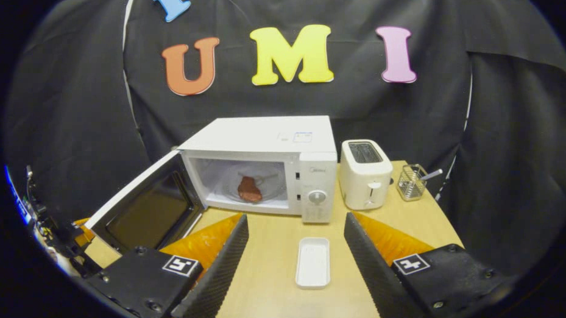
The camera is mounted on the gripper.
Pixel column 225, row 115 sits 87 cm from the camera.
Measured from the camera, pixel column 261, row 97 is 84 cm away.
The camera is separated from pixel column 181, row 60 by 74 cm.
